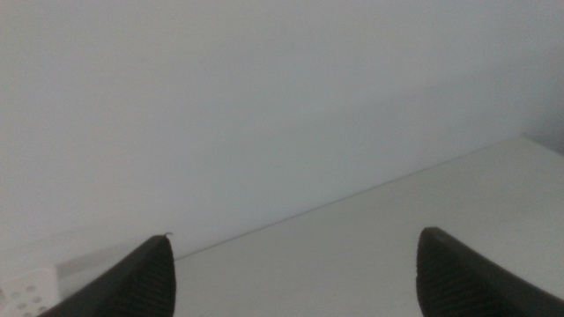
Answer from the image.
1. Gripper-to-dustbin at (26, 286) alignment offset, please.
287 mm left, 219 mm down
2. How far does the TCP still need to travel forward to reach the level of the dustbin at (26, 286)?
264 mm
